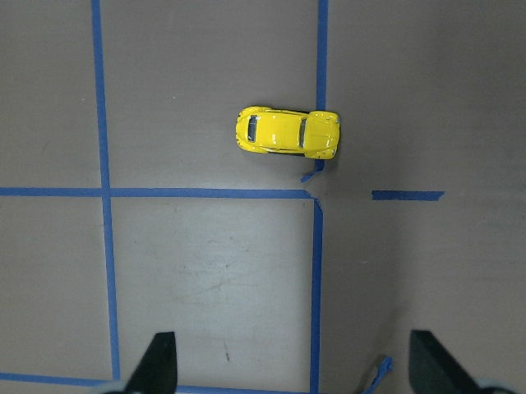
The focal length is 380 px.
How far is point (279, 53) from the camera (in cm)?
39.7
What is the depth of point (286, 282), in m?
0.430
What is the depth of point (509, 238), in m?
0.399
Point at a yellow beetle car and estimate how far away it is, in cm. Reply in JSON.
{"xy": [265, 130], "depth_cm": 37.3}
